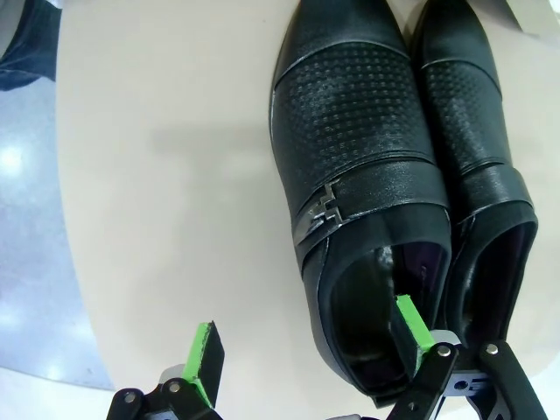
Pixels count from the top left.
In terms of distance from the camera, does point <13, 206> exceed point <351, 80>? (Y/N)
Y

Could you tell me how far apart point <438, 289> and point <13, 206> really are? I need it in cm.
about 147.4 cm

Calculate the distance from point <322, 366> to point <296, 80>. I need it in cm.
about 23.3 cm

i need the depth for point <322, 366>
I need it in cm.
about 26.6 cm

